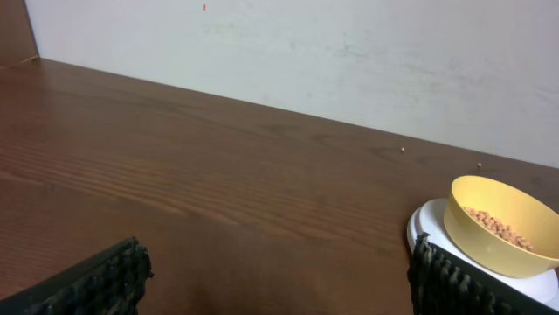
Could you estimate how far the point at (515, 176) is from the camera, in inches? 21.9 inches from the camera.
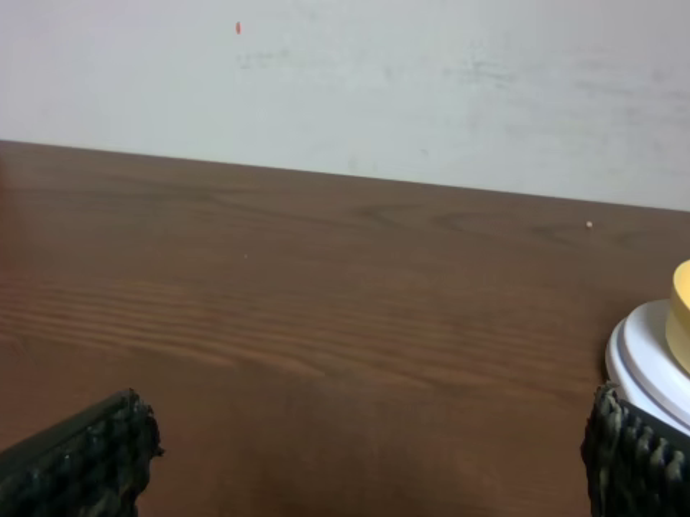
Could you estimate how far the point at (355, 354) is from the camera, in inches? 13.2 inches from the camera.
